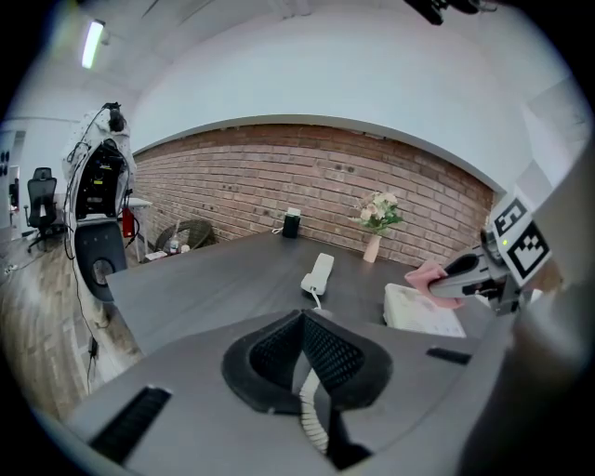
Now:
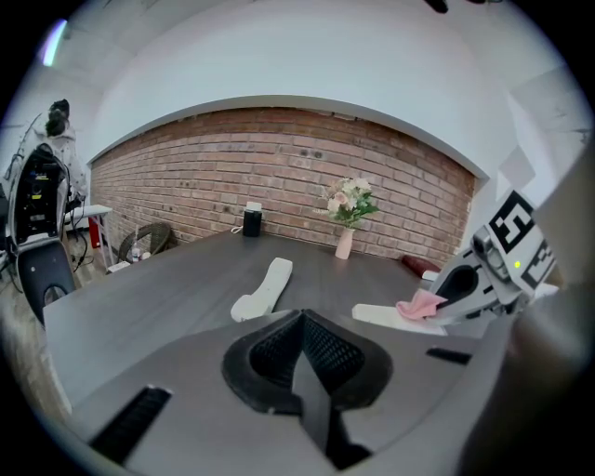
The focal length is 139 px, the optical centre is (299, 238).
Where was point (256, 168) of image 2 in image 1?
[295, 178]
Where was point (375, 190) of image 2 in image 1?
[400, 202]
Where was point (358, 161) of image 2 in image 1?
[386, 176]
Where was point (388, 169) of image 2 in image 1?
[412, 184]
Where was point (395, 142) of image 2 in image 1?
[419, 159]
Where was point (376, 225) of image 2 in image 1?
[400, 234]
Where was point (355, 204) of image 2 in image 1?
[383, 215]
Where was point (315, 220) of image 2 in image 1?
[346, 227]
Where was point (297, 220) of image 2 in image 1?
[329, 226]
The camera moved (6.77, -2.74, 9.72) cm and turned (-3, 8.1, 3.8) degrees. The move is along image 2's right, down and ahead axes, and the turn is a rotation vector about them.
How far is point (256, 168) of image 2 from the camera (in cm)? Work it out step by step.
Same point in image 1: (295, 178)
Lens distortion: too large to triangulate
Depth by eye ≈ 67.7 cm
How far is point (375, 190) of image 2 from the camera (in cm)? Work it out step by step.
Same point in image 1: (400, 202)
Lens distortion: too large to triangulate
Depth by eye ≈ 63.6 cm
